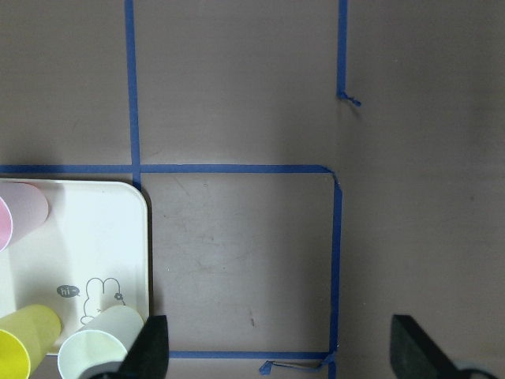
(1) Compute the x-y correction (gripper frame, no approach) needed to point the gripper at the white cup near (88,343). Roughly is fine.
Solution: The alignment correction needed for the white cup near (88,343) in the tool frame is 21 centimetres left and 15 centimetres down.
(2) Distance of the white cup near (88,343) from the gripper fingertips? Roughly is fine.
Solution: The distance from the fingertips to the white cup near (88,343) is 36 centimetres.
